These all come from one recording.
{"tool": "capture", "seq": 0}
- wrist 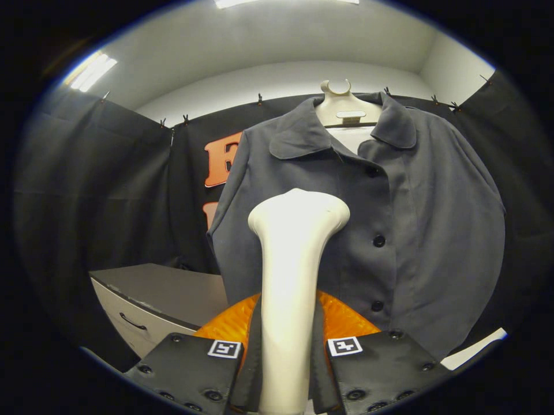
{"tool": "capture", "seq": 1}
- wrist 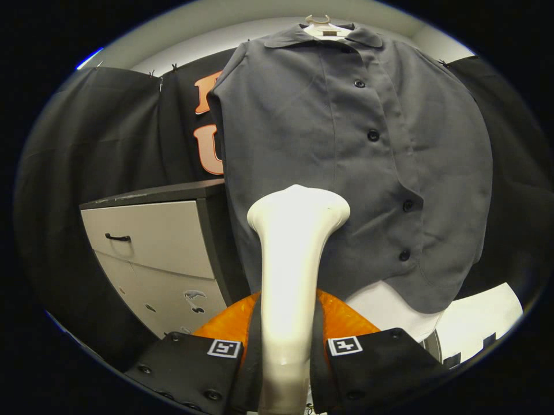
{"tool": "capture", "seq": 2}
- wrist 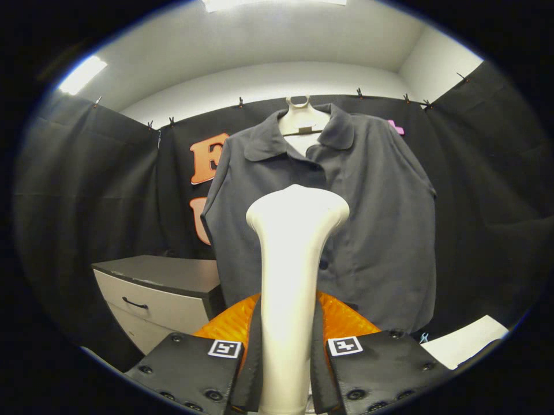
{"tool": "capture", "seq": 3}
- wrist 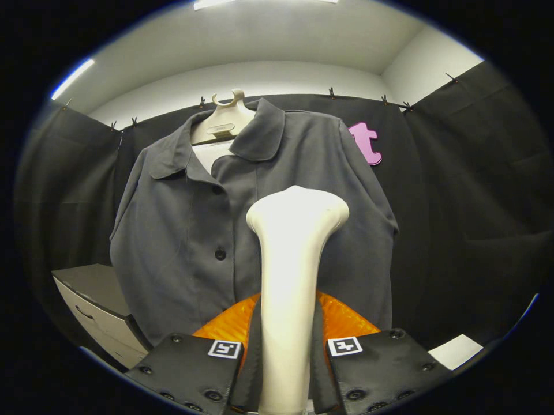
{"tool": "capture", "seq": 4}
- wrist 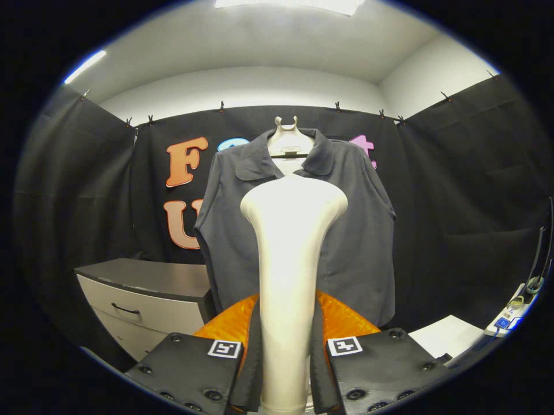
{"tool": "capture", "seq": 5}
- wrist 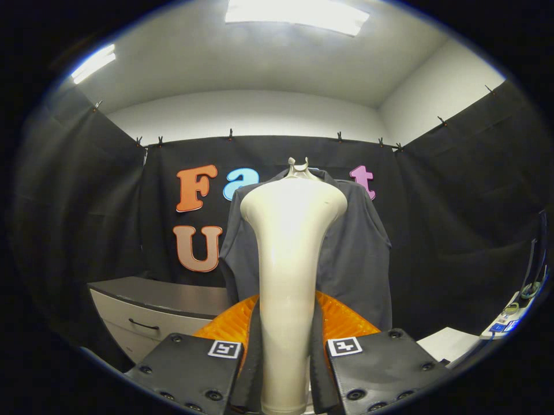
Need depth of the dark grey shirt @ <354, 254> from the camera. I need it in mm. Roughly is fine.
459mm

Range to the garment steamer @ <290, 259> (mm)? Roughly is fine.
116mm

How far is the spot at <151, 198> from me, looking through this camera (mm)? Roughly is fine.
1140mm

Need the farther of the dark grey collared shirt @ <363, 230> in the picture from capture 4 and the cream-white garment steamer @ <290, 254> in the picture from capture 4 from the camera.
the dark grey collared shirt

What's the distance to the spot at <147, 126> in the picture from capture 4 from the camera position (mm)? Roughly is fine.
1094mm

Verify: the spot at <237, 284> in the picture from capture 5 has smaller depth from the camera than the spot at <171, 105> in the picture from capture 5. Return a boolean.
true

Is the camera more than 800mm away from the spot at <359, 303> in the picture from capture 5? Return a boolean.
false

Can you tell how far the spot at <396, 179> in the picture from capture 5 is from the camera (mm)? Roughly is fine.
1220mm

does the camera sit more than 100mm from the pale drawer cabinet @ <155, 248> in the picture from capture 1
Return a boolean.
true

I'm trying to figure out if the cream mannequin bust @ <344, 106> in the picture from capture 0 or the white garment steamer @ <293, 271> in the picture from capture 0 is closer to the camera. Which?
the white garment steamer

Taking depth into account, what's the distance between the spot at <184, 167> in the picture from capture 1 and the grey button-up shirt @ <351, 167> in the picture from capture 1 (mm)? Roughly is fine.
1070mm

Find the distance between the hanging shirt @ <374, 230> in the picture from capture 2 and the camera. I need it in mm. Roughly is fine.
309mm

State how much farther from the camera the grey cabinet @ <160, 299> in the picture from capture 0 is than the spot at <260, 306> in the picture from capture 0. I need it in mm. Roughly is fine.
204mm

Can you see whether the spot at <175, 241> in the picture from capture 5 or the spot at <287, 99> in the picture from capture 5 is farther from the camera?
the spot at <287, 99> in the picture from capture 5

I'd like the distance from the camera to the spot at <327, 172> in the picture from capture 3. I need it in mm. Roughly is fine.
251mm

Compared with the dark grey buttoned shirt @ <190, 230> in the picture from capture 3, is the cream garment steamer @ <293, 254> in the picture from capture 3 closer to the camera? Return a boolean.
true

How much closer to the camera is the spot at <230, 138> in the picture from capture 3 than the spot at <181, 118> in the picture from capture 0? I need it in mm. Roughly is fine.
992mm

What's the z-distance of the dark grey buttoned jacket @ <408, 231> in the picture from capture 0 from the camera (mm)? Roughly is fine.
189mm

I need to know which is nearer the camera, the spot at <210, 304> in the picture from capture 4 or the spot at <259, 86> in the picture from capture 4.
the spot at <210, 304> in the picture from capture 4

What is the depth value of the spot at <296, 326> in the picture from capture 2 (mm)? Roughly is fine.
87mm

